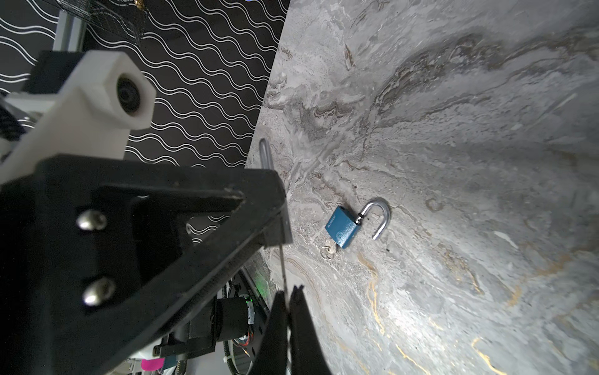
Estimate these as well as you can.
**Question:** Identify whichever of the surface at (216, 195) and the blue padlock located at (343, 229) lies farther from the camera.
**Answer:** blue padlock located at (343, 229)

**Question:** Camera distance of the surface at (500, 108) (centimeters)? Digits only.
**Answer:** 16.7

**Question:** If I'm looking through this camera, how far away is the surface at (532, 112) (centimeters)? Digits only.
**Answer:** 15.2

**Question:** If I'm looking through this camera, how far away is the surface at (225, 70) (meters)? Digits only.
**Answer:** 0.565

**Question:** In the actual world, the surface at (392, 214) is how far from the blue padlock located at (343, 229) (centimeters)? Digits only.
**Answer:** 5.7

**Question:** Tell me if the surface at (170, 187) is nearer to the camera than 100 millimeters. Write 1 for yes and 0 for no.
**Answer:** 1

